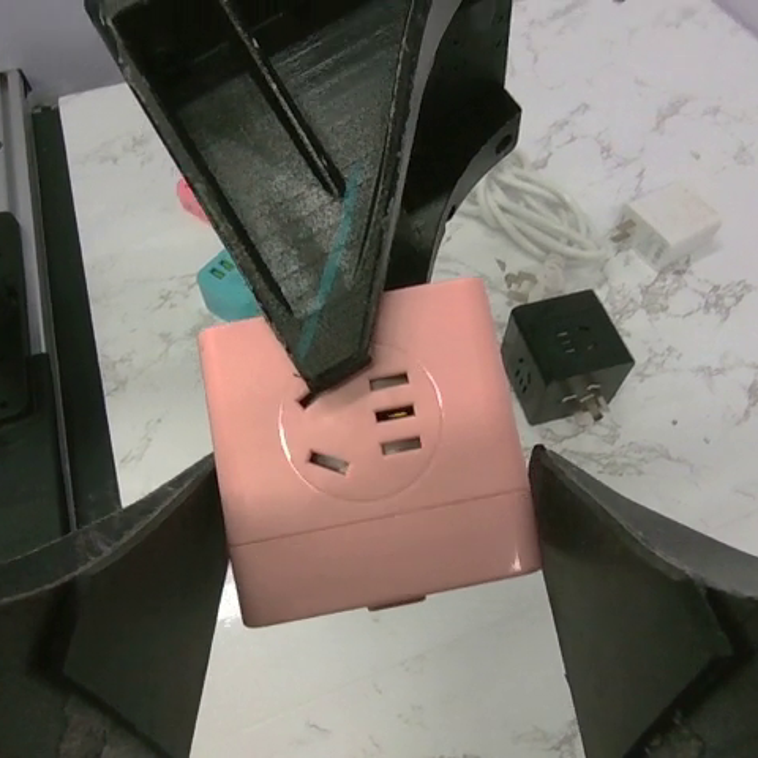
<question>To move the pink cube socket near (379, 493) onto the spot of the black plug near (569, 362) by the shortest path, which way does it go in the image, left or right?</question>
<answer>Right</answer>
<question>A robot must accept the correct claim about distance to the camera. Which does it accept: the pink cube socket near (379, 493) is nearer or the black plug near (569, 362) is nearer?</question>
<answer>The pink cube socket is nearer</answer>
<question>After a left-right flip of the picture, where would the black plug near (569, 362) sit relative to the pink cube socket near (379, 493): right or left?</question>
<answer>Left</answer>
